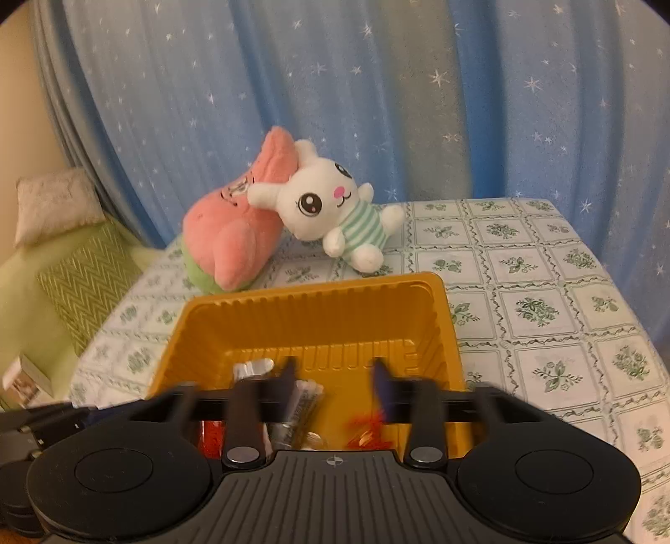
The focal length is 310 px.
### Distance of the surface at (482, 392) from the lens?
80 mm.

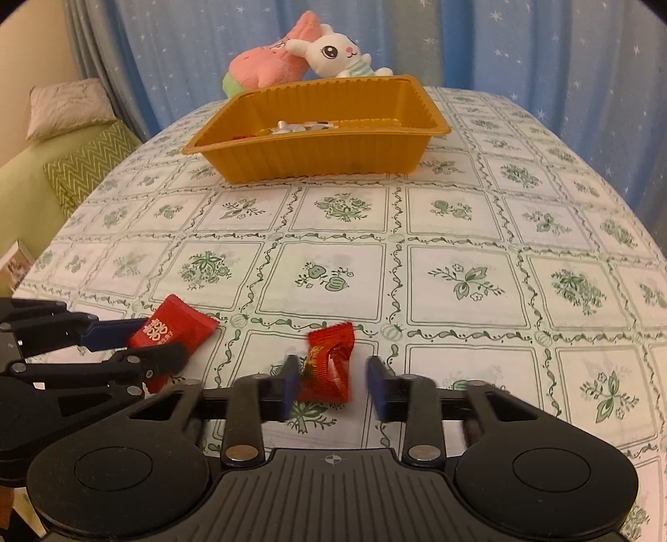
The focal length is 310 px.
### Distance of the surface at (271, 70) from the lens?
412 mm.

